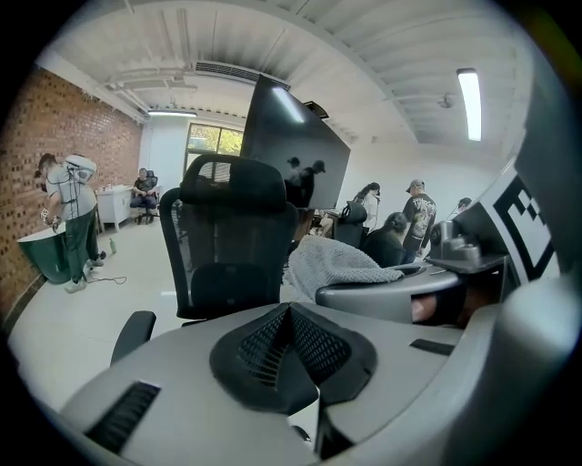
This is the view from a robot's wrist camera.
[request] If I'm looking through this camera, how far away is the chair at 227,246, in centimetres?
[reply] 46.0 centimetres
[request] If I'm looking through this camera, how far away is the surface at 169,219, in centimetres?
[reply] 35.0 centimetres
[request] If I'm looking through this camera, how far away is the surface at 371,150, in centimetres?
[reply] 293.0 centimetres
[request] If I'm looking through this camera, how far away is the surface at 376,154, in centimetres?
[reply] 284.1 centimetres
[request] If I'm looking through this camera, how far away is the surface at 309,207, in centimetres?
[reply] 105.8 centimetres
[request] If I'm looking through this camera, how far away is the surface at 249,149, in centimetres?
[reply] 58.4 centimetres
